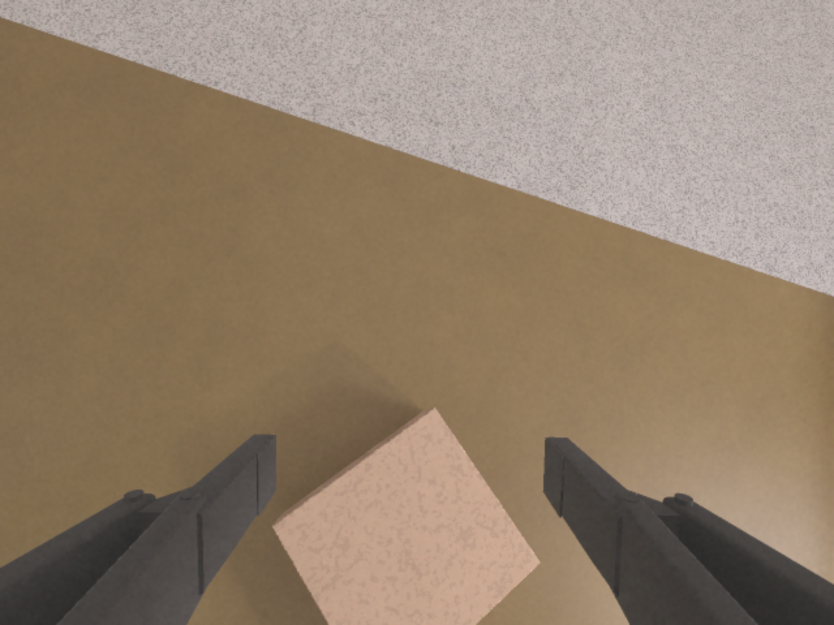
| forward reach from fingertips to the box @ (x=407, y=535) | 4.7 inches |
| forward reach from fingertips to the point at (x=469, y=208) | 11.4 inches |
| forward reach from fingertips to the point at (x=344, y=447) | 7.3 inches |
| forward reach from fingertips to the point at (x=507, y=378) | 8.9 inches |
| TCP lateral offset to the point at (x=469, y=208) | right: 2.6 inches |
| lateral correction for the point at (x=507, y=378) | right |
